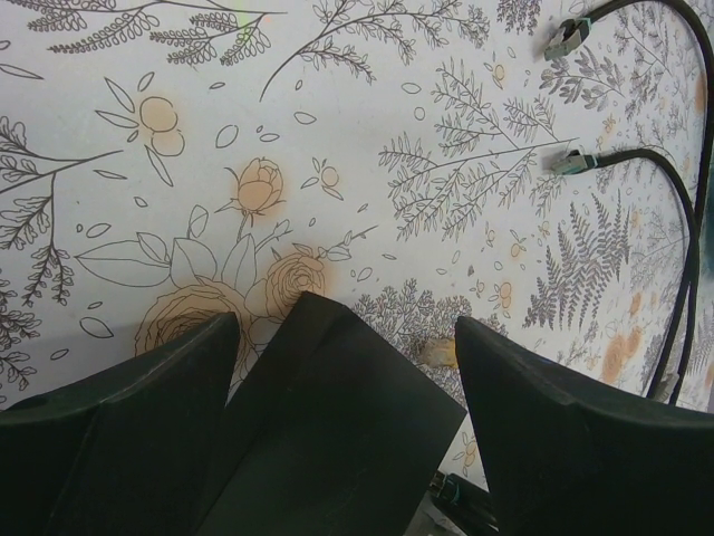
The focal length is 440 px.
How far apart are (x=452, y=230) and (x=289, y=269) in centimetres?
9.3

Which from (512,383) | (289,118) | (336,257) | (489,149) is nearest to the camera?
(512,383)

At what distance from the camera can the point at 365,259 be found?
18.5 centimetres

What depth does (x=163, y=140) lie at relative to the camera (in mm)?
130

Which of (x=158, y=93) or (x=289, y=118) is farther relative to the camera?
(x=289, y=118)

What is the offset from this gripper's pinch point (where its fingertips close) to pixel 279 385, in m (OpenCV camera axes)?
(-0.022, 0.020, -0.003)

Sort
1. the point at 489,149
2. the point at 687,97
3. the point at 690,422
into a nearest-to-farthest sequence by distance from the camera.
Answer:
1. the point at 690,422
2. the point at 489,149
3. the point at 687,97

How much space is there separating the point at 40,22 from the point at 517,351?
144mm

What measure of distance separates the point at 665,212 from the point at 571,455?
16.41 inches

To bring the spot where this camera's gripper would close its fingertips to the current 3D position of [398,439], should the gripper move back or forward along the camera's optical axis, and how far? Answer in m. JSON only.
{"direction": "forward", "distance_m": 0.026}

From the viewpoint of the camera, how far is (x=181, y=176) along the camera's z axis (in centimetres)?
13.5

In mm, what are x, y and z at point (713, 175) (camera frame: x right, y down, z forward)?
(381, -100, 452)

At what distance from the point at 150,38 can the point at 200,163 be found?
37 mm

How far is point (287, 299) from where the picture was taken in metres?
0.165

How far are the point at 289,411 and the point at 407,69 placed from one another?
0.143 metres

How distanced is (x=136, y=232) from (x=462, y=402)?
0.633 ft

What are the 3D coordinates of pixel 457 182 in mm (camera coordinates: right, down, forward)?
(54, -44, 214)

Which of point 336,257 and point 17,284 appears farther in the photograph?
point 336,257

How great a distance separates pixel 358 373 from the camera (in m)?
0.158

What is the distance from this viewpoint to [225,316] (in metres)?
0.143

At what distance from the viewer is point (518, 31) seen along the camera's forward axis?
223 mm

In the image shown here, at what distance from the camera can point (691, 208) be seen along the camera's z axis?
0.415 metres

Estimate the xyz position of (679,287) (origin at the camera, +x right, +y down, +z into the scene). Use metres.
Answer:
(0.350, 0.016, 0.456)

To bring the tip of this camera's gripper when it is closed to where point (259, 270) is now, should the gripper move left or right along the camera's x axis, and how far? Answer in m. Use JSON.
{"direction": "left", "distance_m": 0.030}

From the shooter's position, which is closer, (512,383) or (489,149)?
(512,383)

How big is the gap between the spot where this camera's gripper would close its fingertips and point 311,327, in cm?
1.2

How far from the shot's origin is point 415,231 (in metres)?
0.201
